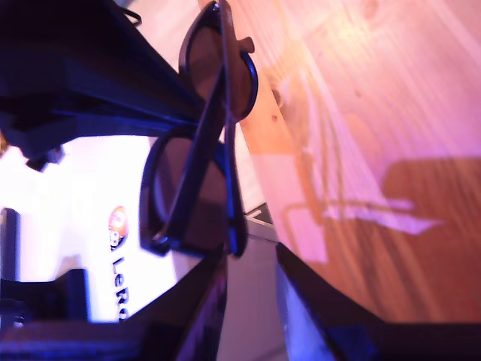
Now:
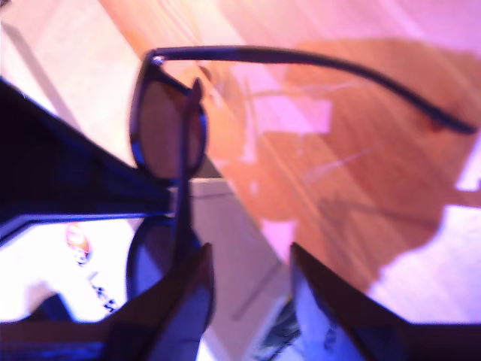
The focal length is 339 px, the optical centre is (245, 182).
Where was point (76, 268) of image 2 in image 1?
[106, 250]
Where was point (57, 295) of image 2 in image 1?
[83, 270]
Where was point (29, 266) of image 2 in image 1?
[71, 237]
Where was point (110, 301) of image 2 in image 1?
[123, 290]
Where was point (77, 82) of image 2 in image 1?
hidden
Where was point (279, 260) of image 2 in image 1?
hidden
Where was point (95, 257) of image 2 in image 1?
[126, 244]
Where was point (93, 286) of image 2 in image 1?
[114, 271]
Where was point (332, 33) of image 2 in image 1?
[410, 77]
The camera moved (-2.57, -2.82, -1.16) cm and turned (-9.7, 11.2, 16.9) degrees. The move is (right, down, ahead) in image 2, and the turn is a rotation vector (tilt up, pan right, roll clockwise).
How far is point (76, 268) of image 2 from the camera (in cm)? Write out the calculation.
Same point in image 1: (106, 250)
Lens distortion: small
Without the rotation = (106, 250) rotated by (9.7, -11.2, -16.9) degrees = (48, 246)
Parallax in x = 48 − 76 = -28 px
Pixels from centre = 48 − 245 = -197 px
Depth = (focal length × move right − pixels from centre × move ahead) ÷ parallax = (339 × (-2.57) − (-197) × (-1.16)) ÷ (-28) = (-871.23 − 228.52) ÷ (-28) = -1099.75 ÷ (-28) = 39.3 cm
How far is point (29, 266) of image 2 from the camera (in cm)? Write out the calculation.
Same point in image 1: (71, 237)
Lens distortion: small
Without the rotation = (71, 237) rotated by (9.7, -11.2, -16.9) degrees = (3, 246)
Parallax in x = 3 − 29 = -26 px
Pixels from centre = 3 − 245 = -242 px
Depth = (focal length × move right − pixels from centre × move ahead) ÷ parallax = (339 × (-2.57) − (-242) × (-1.16)) ÷ (-26) = (-871.23 − 280.72) ÷ (-26) = -1151.95 ÷ (-26) = 44.3 cm
